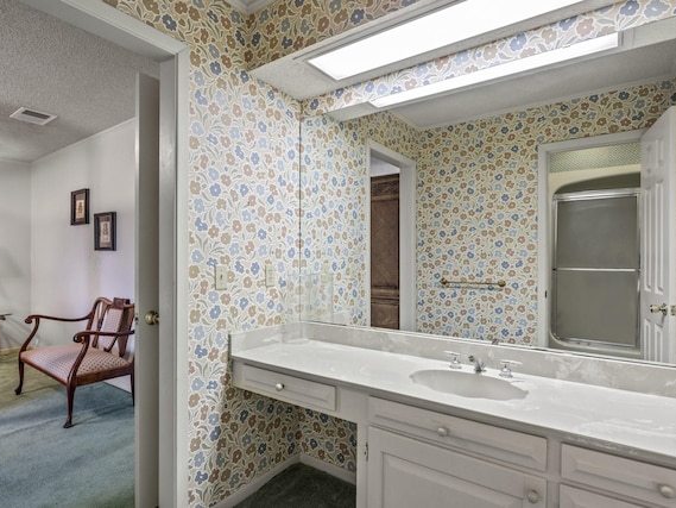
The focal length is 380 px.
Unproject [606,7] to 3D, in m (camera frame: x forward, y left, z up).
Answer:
(1.31, -0.90, 0.83)

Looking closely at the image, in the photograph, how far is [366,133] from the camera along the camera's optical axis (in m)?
1.97

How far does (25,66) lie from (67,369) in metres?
2.13

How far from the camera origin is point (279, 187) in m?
2.04

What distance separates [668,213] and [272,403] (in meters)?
1.89

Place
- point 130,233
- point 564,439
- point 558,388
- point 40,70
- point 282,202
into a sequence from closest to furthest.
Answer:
point 564,439
point 558,388
point 282,202
point 40,70
point 130,233

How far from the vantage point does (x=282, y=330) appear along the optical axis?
2.06m

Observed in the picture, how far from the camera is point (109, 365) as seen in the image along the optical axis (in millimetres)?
2912

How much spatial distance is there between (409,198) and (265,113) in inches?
33.6

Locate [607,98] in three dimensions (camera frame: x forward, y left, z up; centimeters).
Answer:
(142, -98, 57)

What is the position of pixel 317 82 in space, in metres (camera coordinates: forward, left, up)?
(1.93, 0.11, 0.87)

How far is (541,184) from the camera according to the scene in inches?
60.5

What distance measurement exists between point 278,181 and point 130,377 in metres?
2.48

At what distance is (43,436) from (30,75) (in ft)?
8.06

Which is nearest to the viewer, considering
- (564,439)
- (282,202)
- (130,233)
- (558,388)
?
(564,439)

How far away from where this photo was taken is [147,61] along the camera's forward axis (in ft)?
7.87

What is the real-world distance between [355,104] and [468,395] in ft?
4.72

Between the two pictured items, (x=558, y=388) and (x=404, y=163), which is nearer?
(x=558, y=388)

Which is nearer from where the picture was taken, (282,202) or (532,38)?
(532,38)

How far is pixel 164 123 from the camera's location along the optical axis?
1589 mm

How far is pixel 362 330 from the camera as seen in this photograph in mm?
1949

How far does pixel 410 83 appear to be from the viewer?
5.66ft

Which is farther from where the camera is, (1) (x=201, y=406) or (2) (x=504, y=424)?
(1) (x=201, y=406)
